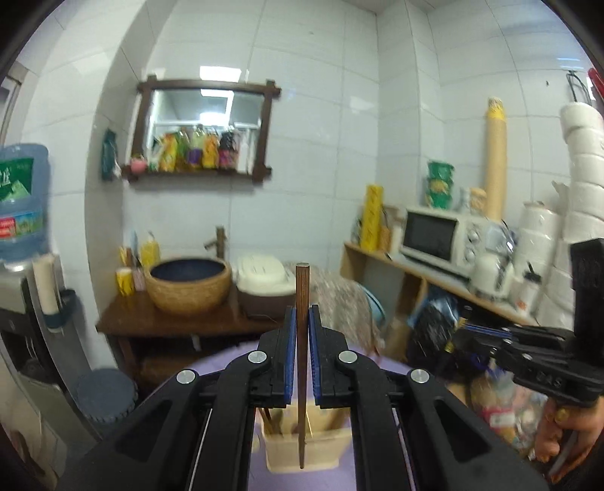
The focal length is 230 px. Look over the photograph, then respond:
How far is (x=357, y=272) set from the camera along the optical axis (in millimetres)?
1504

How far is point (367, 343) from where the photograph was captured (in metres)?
1.05

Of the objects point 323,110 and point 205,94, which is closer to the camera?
point 205,94

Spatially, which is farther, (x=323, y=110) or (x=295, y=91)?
(x=323, y=110)

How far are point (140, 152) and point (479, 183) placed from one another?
175.1cm

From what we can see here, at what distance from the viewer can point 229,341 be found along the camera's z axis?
1.05 meters

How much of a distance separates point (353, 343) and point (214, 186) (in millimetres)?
1007

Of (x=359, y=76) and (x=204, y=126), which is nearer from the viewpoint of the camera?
(x=204, y=126)

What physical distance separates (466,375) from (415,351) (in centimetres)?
25.4

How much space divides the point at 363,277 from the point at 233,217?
924mm

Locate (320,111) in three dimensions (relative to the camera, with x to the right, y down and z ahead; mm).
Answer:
(102, -824, 1165)

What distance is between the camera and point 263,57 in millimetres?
952

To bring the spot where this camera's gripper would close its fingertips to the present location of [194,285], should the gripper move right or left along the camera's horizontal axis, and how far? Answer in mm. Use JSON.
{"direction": "left", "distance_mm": 374}

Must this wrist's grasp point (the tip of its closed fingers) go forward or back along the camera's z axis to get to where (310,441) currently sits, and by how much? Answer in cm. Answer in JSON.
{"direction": "forward", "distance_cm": 11.6}

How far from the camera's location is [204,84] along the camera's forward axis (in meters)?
0.86

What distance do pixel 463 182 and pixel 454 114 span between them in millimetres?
443

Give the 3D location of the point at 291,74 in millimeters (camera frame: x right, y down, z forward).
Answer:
(-64, -1024, 1041)

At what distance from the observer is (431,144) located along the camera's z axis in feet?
3.50

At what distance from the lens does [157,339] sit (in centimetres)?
95.1

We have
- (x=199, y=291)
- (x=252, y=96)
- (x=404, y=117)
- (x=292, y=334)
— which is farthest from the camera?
(x=404, y=117)

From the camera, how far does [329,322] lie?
89.2 cm

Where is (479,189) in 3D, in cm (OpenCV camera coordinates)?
(74.8, -27.2, 74.6)

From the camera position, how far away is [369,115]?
128.4cm

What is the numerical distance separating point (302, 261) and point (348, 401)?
1294mm

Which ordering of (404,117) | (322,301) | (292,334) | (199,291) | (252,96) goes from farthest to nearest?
(404,117)
(252,96)
(322,301)
(199,291)
(292,334)

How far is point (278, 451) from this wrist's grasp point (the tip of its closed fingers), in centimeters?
28.9

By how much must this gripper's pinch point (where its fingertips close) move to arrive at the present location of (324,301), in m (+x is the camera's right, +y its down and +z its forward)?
(0.087, 0.155, 0.780)
